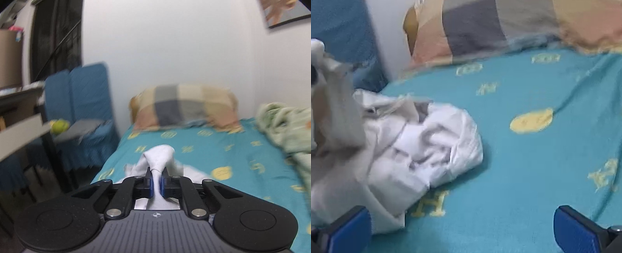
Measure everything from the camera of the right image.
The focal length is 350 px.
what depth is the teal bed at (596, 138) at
0.445 metres
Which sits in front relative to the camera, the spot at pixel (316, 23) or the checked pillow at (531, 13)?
the checked pillow at (531, 13)
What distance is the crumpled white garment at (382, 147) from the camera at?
0.393 metres
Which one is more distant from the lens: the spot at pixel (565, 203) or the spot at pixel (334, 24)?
the spot at pixel (334, 24)
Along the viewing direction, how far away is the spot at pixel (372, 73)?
1.225 metres
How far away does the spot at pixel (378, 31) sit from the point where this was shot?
1.361 metres
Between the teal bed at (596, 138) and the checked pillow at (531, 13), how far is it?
0.627 metres
